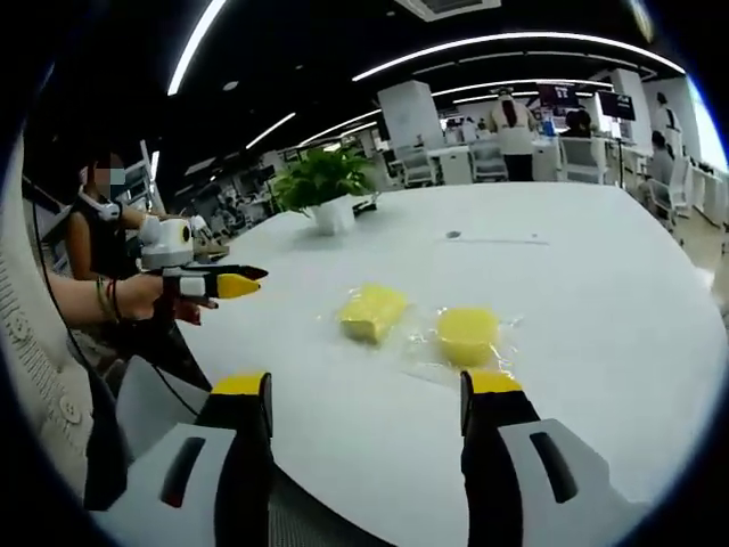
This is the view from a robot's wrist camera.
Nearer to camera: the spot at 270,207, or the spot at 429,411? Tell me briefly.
The spot at 429,411, I think.

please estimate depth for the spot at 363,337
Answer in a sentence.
The camera is 0.37 m from the spot at 363,337.

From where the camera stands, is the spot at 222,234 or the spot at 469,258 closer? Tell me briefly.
Should be the spot at 469,258.

